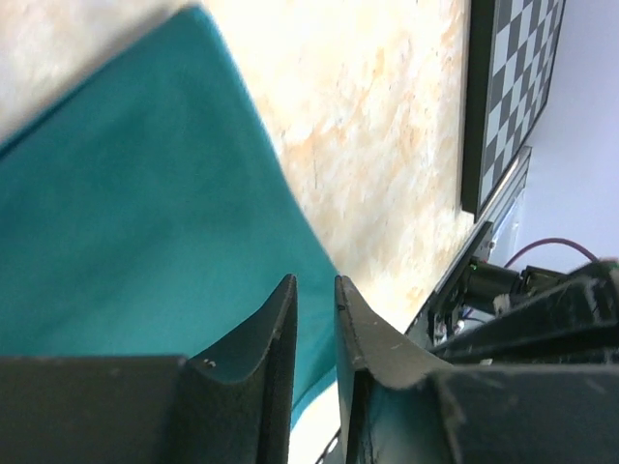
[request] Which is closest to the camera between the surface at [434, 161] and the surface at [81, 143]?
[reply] The surface at [81, 143] is in front.
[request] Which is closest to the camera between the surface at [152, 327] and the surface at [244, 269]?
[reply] The surface at [152, 327] is in front.
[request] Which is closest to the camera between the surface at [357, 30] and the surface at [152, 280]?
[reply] The surface at [152, 280] is in front.
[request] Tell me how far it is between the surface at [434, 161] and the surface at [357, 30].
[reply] Around 17.2 cm.
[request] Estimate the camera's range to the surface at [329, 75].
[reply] I'd say 21.4 cm.
